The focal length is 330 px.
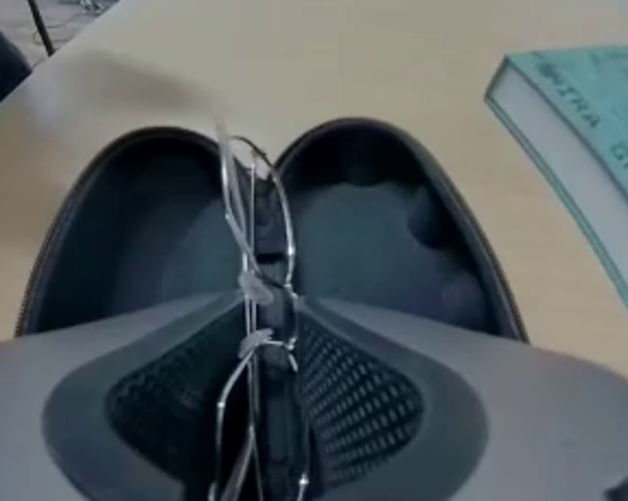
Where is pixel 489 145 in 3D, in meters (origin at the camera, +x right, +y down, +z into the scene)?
(0.105, -0.055, 0.179)

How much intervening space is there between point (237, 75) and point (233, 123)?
0.044m

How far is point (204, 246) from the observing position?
0.140m

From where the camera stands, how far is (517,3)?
0.884 ft

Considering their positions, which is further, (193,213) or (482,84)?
(482,84)

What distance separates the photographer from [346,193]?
0.495ft

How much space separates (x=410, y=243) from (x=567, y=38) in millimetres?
315

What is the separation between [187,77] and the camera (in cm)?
17.9

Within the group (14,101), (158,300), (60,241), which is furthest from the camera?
(14,101)

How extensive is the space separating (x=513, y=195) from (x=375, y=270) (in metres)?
0.091

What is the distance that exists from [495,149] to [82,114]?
251 mm

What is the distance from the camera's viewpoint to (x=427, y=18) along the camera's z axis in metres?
0.233

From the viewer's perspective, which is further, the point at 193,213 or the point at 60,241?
the point at 193,213

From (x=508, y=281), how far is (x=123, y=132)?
211mm

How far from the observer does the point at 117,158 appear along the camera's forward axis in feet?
0.355

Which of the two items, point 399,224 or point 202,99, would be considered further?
point 202,99

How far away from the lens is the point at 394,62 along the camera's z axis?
0.663 ft

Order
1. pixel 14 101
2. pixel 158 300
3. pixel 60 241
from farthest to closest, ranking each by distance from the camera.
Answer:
pixel 14 101, pixel 158 300, pixel 60 241

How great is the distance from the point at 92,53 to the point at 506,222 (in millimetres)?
294

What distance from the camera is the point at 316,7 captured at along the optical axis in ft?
0.742

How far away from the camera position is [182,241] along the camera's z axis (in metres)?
0.139

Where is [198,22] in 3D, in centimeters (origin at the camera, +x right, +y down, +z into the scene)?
(-9.1, -17.5, 20.5)

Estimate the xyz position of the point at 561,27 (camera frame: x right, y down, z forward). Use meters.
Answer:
(0.277, -0.207, 0.258)
